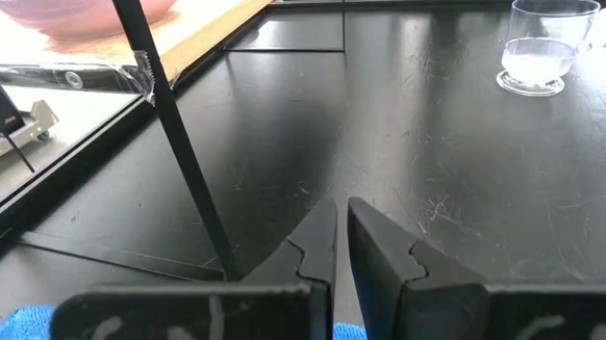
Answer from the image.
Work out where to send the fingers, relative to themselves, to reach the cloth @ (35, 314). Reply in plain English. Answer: The arm brings its fingertips to the cloth @ (35, 314) by translating the gripper 16.7 centimeters to the left, 9.4 centimeters down and 5.1 centimeters forward.
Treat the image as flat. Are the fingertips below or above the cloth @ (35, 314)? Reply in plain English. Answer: The fingertips appear above the cloth @ (35, 314) in the image.
